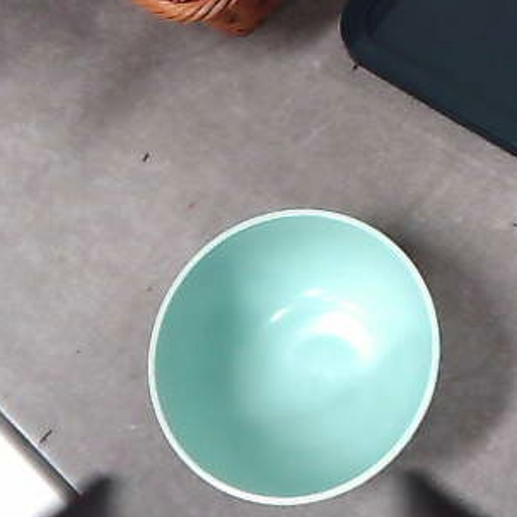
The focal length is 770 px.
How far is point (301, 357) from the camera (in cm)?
35.5
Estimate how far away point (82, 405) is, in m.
0.389
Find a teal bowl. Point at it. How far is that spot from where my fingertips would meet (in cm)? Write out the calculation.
Where the fingertips would meet: at (260, 496), depth ≈ 12.3 cm
Teal bowl: at (292, 355), depth ≈ 35.6 cm
Ahead = object depth − fingertip depth = 35.6 − 12.3 = 23.3 cm
Right of the fingertips ≈ 1.7 cm
Down from the fingertips ≈ -0.9 cm
Total distance = √(ahead² + right² + down²) = √(23.3² + 1.7² + (-0.9)²) = 23.4 cm
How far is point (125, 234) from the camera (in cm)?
41.0
